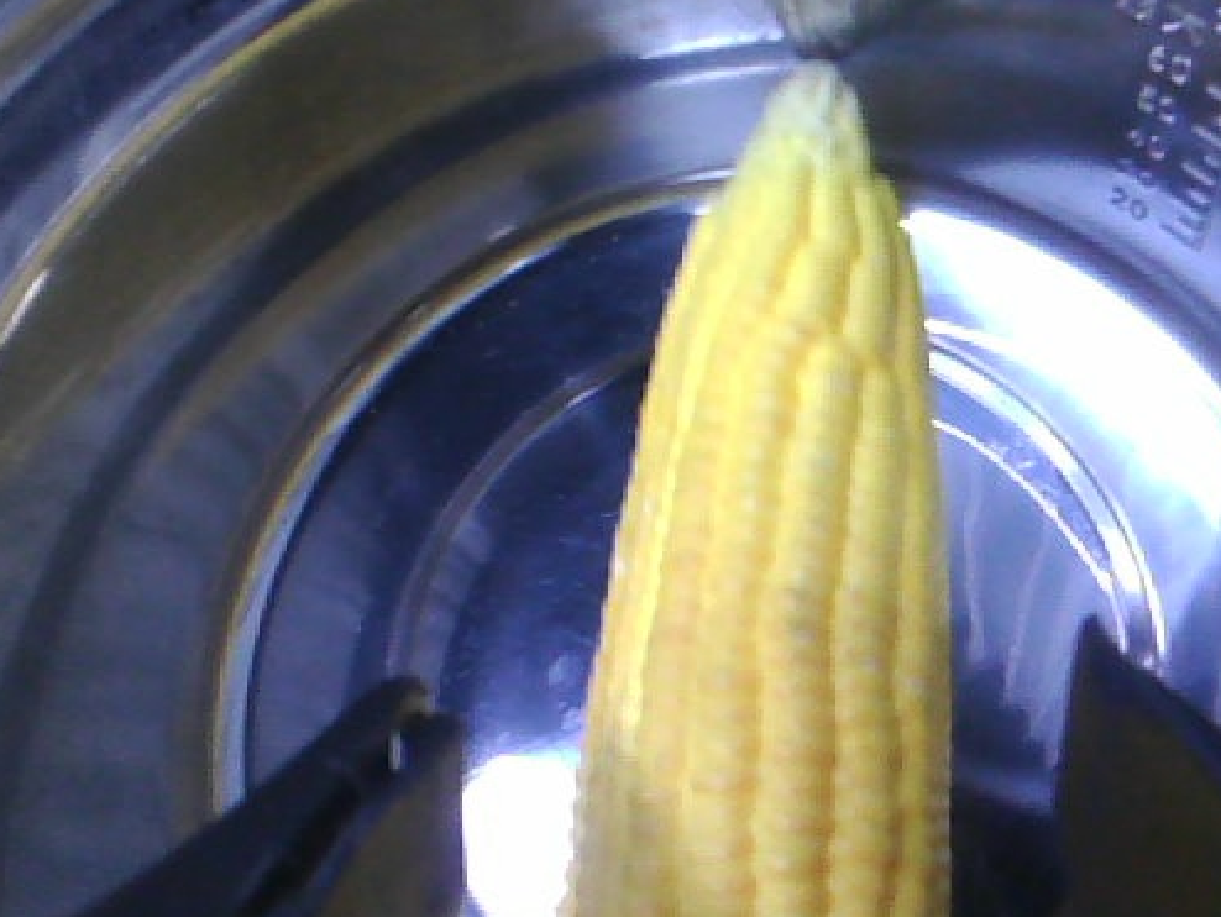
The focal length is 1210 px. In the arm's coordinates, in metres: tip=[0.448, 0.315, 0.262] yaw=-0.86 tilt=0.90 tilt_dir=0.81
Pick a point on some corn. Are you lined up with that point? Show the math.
Corn: at (777, 601)
Going straight down, the gripper lands at: (764, 768)
Gap right in the image ≈ 0.002 m
Gap up in the image ≈ 0.016 m
Image right, in the arm's axes = (cos(yaw), sin(yaw)) = (cos(-0.86), sin(-0.86)) = (0.652, -0.758)
Image up, in the arm's axes = (-sin(yaw), cos(yaw)) = (0.758, 0.652)
Move = gap right · image right + gap up · image up = 0.002 · (0.652, -0.758) + 0.016 · (0.758, 0.652) = (0.013, 0.009) m
New position = tip + move = (0.448, 0.315) + (0.013, 0.009) = (0.461, 0.324) m
Length of the move = √(0.013² + 0.009²) = 0.016 m
Lined up (within 0.02 m)? 0.016 < 0.02, so yes
